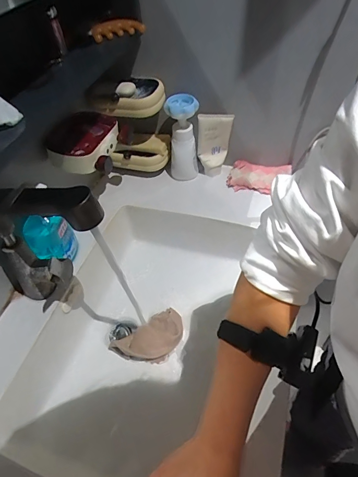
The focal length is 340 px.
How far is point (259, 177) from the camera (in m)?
0.785
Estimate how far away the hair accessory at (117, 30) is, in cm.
60.9
